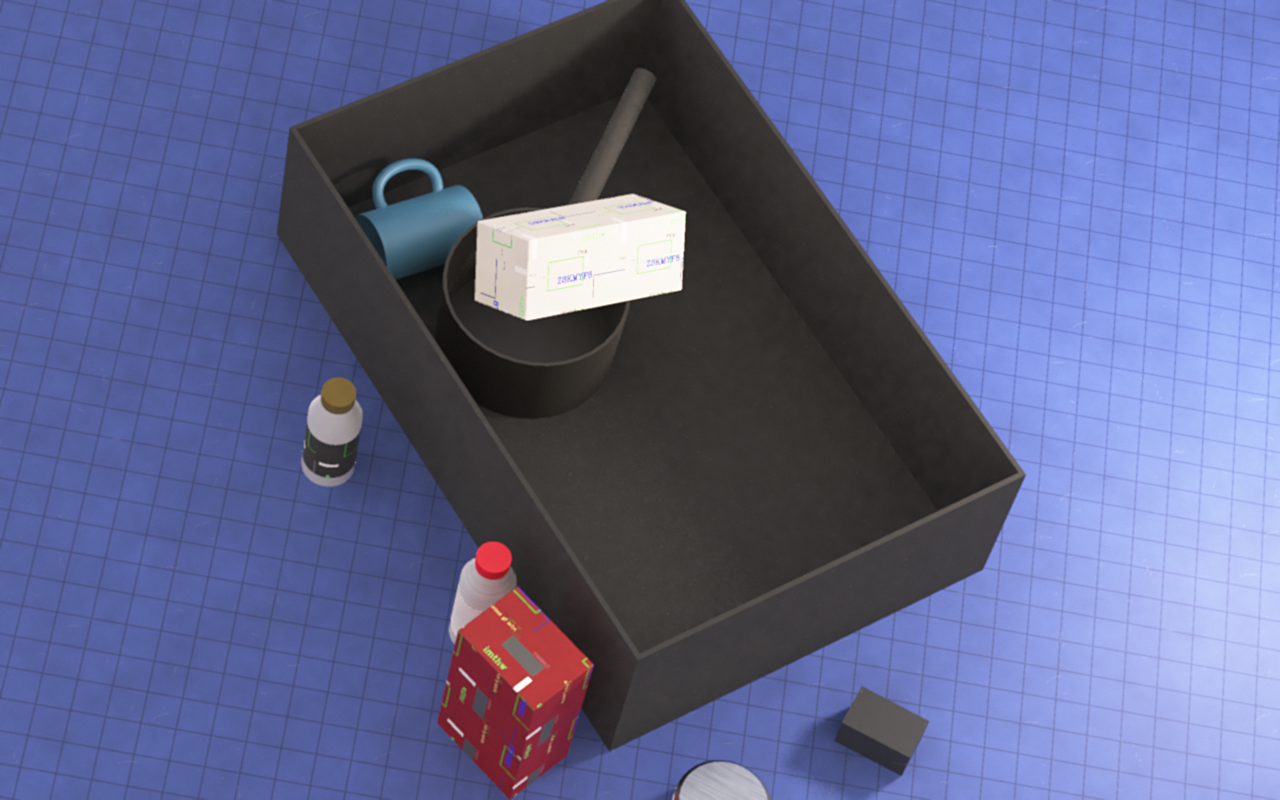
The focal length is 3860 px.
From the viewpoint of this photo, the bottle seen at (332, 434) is 3.37 metres away.
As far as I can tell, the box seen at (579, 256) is 3.35 metres from the camera.
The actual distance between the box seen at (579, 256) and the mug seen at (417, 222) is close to 0.22 metres.
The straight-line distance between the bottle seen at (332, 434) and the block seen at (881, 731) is 0.54 metres.
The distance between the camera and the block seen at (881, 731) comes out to 3.35 metres.
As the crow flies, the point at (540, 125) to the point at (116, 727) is 0.75 metres.
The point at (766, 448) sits 3.53 metres from the camera.
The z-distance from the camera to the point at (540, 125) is 3.67 metres.
